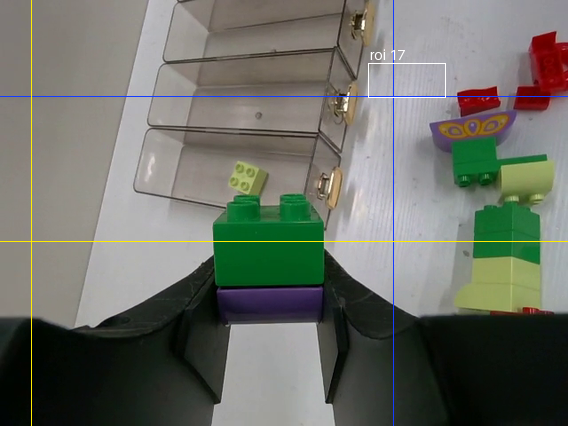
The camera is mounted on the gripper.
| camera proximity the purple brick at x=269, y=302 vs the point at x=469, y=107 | purple brick at x=269, y=302 |
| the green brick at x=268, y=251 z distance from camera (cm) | 10.0 |
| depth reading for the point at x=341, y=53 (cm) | 31.9 |
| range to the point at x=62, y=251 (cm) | 47.1 |
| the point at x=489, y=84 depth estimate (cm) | 30.6 |
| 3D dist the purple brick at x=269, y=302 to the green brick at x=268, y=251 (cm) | 1.6 |
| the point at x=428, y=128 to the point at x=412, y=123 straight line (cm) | 1.5 |
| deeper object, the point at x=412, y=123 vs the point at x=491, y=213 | point at x=412, y=123 |
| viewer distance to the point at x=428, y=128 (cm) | 32.4 |
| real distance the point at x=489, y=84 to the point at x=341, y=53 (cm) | 13.4 |
